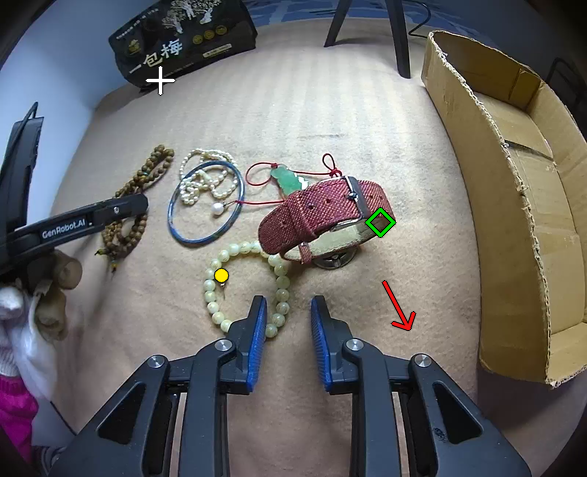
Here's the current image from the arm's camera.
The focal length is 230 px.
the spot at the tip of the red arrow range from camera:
107 mm
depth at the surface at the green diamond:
106 mm
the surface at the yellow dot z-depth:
139 mm
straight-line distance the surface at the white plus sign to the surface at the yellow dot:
383 mm
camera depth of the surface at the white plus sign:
272 mm
